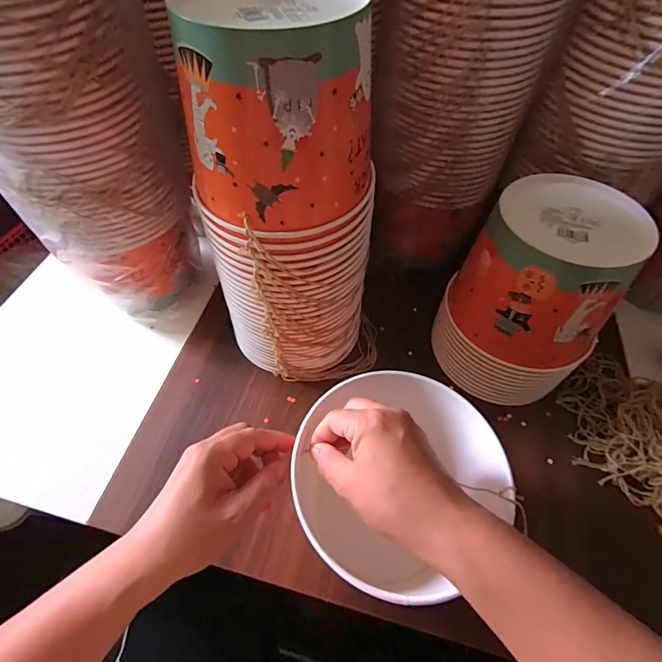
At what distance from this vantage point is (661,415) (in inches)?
17.29

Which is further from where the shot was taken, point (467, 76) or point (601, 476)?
point (601, 476)

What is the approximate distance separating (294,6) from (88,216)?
0.281 meters

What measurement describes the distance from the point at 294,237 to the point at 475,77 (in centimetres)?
23.9

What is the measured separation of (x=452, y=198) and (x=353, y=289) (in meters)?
0.181

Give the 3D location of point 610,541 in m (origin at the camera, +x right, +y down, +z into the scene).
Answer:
(0.274, 0.205, 0.407)

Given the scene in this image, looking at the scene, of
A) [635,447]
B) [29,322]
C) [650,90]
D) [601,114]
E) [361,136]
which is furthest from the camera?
[29,322]

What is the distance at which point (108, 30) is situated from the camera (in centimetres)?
30.9

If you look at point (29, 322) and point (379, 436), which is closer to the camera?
point (379, 436)

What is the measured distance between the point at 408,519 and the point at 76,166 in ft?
1.331

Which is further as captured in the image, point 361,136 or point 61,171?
point 61,171

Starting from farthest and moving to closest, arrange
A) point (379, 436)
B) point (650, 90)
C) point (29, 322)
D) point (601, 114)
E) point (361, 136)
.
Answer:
point (29, 322)
point (601, 114)
point (650, 90)
point (361, 136)
point (379, 436)

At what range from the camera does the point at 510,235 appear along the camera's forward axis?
0.351 metres

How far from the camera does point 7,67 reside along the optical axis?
281 millimetres

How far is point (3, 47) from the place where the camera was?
0.271 metres

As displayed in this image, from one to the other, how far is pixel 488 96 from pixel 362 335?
303mm

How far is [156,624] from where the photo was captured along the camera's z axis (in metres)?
0.495

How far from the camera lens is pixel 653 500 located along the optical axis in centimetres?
42.2

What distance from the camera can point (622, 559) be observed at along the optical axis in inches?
15.71

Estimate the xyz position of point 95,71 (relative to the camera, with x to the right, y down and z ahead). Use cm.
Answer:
(-19.4, -21.5, 31.1)

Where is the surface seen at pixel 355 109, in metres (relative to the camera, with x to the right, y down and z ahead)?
(0.017, -0.155, 0.269)

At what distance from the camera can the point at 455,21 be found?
336 mm

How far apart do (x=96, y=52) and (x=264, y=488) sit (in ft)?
1.210
